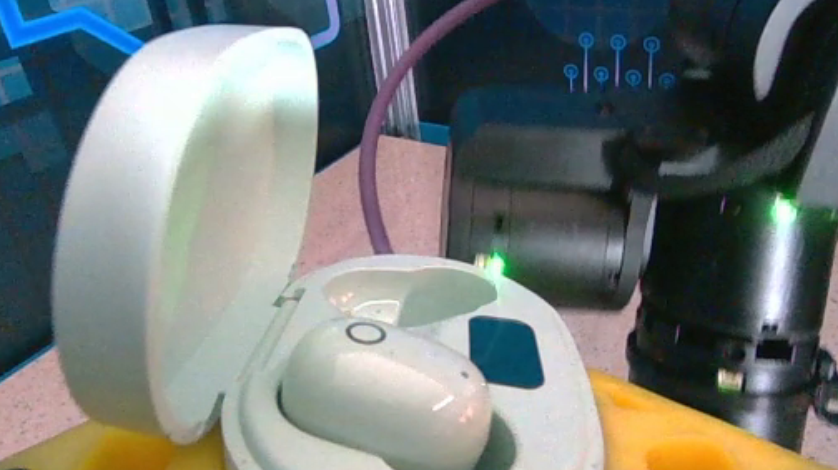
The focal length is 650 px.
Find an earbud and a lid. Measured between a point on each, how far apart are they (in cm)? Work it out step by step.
Earbud: pixel (373, 387), depth ≈ 5.8 cm
Lid: pixel (228, 171), depth ≈ 8.3 cm
Difference in the image plane ≈ 2.8 cm
Depth difference = 8.3 − 5.8 = 2.5 cm
Distance = √(difference in the image plane² + depth difference²) = √(2.8² + 2.5²) = 3.8 cm
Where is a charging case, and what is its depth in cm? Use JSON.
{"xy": [210, 293], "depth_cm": 7.8}
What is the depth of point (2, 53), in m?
0.518
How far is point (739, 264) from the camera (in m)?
0.191
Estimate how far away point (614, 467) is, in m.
0.061
